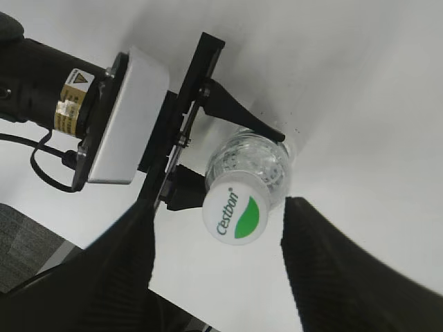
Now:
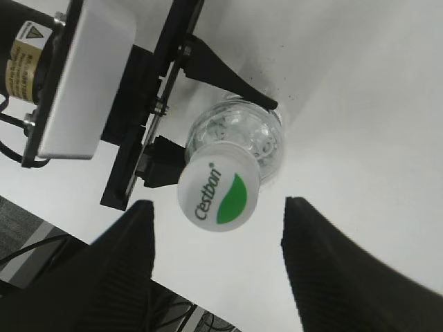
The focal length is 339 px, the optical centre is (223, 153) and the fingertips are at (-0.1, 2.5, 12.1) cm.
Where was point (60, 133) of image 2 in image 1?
[106, 162]
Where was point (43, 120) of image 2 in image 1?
[94, 151]
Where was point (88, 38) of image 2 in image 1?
[132, 87]
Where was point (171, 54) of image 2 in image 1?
[192, 95]
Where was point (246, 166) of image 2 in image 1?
[258, 190]
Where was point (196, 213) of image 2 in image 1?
[217, 229]
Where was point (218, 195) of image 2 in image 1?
[236, 214]
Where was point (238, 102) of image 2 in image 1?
[250, 135]
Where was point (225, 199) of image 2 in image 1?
[241, 217]
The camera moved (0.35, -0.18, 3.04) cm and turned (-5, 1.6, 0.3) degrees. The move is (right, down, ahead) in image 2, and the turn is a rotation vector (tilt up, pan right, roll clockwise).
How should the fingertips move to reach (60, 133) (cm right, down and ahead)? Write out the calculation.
In image 1: (106, 162)
Lens distortion: small
Corrected for the turn = (106, 162) rotated by (5, -1.6, -0.3) degrees = (95, 133)
Parallax in x = 95 - 60 = 35 px
Pixels from centre = 95 - 223 = -128 px
Depth = (focal length * move right - pixels from centre * move ahead) / parallax = (339 * 0.35 - (-128) * 3.04) / 35 = (118.65 - (-389.12)) / 35 = 507.77 / 35 = 14.5 cm
Right of the camera = (x - centre x) * depth / focal length = (60 - 223) * 14.5 / 339 = -7.0 cm
Down from the camera = (y - centre y) * depth / focal length = (133 - 153) * 14.5 / 339 = -0.9 cm
From the fingertips = (right, down, depth) - fingertips = (-7.0, -0.9, 14.5) - (-0.1, 2.5, 12.1) = (-6.9, -3.4, 2.4) cm
Between the fingers? no
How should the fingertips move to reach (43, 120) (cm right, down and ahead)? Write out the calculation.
In image 1: (94, 151)
Lens distortion: small
Corrected for the turn = (94, 151) rotated by (5, -1.6, -0.3) degrees = (82, 122)
Parallax in x = 82 - 43 = 39 px
Pixels from centre = 82 - 223 = -141 px
Depth = (focal length * move right - pixels from centre * move ahead) / parallax = (339 * 0.35 - (-141) * 3.04) / 39 = (118.65 - (-428.64)) / 39 = 547.29 / 39 = 14.0 cm
Right of the camera = (x - centre x) * depth / focal length = (43 - 223) * 14.0 / 339 = -7.4 cm
Down from the camera = (y - centre y) * depth / focal length = (120 - 153) * 14.0 / 339 = -1.4 cm
From the fingertips = (right, down, depth) - fingertips = (-7.4, -1.4, 14.0) - (-0.1, 2.5, 12.1) = (-7.3, -3.9, 1.9) cm
Between the fingers? no
